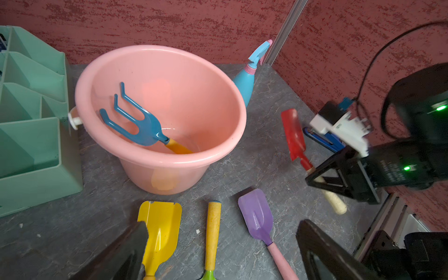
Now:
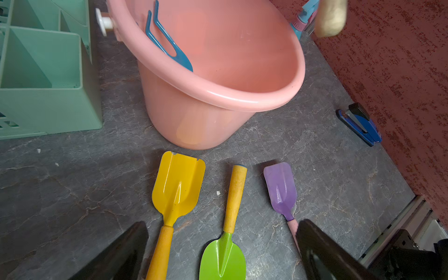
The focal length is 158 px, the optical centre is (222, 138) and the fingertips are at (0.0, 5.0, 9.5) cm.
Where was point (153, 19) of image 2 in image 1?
[121, 96]
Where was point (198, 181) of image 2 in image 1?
[176, 224]
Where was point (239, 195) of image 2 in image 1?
[216, 231]
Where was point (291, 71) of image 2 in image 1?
[235, 122]
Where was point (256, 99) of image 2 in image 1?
[200, 157]
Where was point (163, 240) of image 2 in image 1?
out of view
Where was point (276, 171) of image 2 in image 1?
[250, 199]
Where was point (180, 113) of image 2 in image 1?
[149, 171]
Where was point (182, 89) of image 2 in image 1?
[140, 164]
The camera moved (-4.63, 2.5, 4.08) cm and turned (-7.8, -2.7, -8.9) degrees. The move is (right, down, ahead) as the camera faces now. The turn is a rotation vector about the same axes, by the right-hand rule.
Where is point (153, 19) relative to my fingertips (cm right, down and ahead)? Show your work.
Match in image 1: (121, 96)
Lens distortion: small, but non-square pixels can throw off triangulation
Estimated depth ≈ 20.2 cm
Right of the camera ≈ -8.8 cm
Down from the camera ≈ -14.3 cm
Offset = (right, down, depth) − fingertips = (-8.8, -14.3, 20.2) − (0.0, 5.0, 9.5) = (-8.8, -19.3, 10.7) cm
Is that point where the fingertips would close? no
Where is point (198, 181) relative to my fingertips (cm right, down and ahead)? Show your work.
Match in image 1: (176, 224)
Lens distortion: small
Corrected for the turn = (176, 224) rotated by (7.8, 2.7, 8.9) degrees = (176, 190)
Parallax in x = 176 − 198 = -22 px
Pixels from centre = 176 − 222 = -46 px
Depth = (focal length × move right − pixels from centre × move ahead) ÷ parallax = (158 × (-4.63) − (-46) × 4.08) ÷ (-22) = (-731.54 − (-187.68)) ÷ (-22) = -543.86 ÷ (-22) = 24.7 cm
Right of the camera ≈ -3.7 cm
Down from the camera ≈ 6.2 cm
Offset = (right, down, depth) − fingertips = (-3.7, 6.2, 24.7) − (0.0, 5.0, 9.5) = (-3.7, 1.2, 15.2) cm
Is that point where the fingertips would close? no
